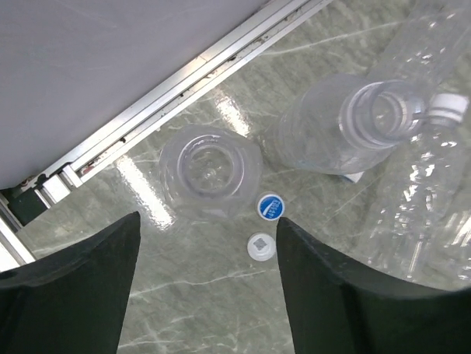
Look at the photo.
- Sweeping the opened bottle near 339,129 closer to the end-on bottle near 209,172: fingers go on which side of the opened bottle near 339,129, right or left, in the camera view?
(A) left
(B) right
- (B) right
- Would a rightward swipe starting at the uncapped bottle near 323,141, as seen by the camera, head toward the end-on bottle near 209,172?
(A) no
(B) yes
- (A) no
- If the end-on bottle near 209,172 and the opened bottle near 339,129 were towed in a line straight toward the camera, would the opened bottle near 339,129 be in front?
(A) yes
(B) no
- (A) yes
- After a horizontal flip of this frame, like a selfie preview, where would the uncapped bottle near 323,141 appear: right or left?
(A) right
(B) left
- (B) left
